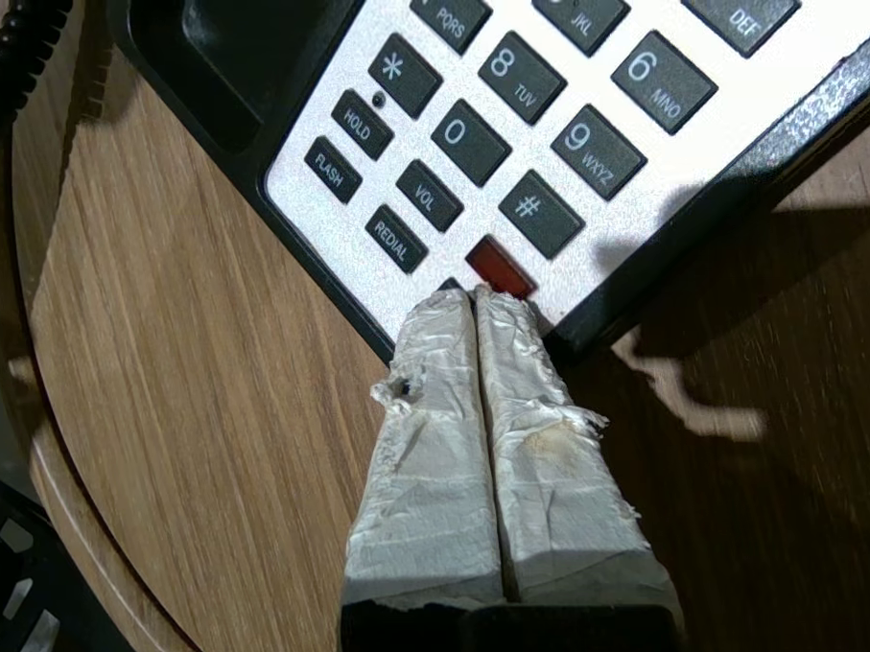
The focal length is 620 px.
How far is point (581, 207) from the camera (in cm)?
11.8
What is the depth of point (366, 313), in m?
0.149
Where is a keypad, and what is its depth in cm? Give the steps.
Position in the image: (660, 80)
Edge pixels: (631, 53), (695, 112)
Size in pixels = sqrt((695 - 631)**2 + (112 - 53)**2) = 87 px
Real size ~ 1.5 cm
Distance = focal length * real size / size in pixels = 620 * 1.5 / 87 = 10.7 cm
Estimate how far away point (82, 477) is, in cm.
24.8
